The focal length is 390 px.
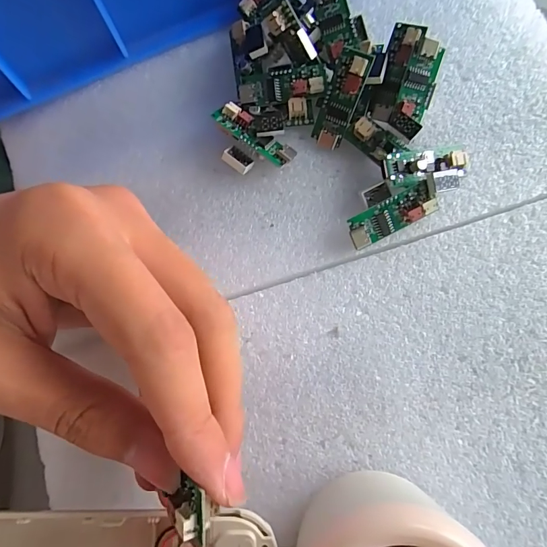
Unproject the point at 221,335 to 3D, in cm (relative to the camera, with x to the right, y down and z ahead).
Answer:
(-1.6, 1.8, 11.7)

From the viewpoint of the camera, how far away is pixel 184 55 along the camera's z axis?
19.4 centimetres

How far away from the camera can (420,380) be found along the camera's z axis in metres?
0.150

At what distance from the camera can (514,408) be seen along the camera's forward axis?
5.79 inches

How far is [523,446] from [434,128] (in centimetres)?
13.6

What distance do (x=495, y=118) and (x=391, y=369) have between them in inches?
4.93

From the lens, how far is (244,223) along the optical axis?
17.1 cm

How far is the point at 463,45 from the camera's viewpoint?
0.192m

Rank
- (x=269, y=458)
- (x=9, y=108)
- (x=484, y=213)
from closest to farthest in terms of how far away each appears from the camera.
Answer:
(x=269, y=458), (x=484, y=213), (x=9, y=108)

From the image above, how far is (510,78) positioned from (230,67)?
5.24 inches

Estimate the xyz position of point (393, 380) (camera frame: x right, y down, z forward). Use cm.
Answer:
(4.6, 4.1, 15.0)

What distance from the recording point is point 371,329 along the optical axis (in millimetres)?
156

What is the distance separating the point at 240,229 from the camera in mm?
171

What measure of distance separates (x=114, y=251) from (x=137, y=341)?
0.079ft

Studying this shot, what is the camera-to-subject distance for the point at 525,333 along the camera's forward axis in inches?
6.03

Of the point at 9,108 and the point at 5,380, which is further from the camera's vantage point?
the point at 9,108

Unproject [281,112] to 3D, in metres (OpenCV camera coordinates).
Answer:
(0.004, -0.073, 0.177)

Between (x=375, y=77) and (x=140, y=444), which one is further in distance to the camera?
(x=375, y=77)

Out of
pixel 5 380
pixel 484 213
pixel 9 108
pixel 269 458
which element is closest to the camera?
pixel 5 380

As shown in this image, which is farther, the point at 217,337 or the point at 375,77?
the point at 375,77

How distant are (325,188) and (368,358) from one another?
0.075 m

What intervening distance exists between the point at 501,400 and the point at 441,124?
4.76 inches

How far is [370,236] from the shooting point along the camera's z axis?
0.162 m
